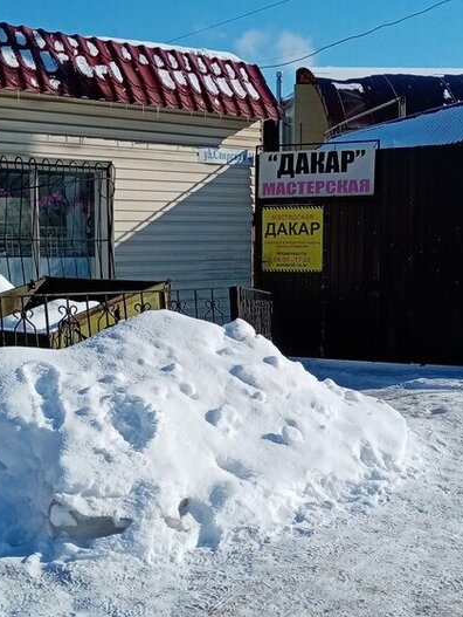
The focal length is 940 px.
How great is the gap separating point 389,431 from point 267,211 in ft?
19.8

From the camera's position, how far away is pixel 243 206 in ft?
46.0

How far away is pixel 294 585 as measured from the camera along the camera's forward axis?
455cm

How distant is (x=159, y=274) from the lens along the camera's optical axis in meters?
13.1

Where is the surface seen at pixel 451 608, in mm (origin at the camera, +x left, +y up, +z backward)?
(-1018, -1384, -4342)

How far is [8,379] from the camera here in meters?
5.82

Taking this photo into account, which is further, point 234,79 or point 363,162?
point 234,79

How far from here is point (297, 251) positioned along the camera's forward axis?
478 inches

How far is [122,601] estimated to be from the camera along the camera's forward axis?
4.36 meters

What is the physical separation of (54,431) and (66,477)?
0.36 metres

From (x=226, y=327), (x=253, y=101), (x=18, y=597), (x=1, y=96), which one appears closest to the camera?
(x=18, y=597)

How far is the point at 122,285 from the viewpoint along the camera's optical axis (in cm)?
964

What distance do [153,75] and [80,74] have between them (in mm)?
1174

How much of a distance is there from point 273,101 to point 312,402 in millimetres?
8176

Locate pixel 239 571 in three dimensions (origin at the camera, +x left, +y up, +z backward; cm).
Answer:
(-4, -133, -472)

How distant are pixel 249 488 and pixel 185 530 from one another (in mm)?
550

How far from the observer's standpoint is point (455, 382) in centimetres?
989

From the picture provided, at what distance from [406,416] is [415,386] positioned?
5.24 feet

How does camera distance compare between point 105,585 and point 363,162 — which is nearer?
point 105,585

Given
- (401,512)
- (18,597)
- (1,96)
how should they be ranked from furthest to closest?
(1,96)
(401,512)
(18,597)

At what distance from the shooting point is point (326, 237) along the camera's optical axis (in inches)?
471

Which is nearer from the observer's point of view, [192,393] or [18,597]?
[18,597]

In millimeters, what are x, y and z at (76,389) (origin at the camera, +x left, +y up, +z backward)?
(958, -499, -5790)
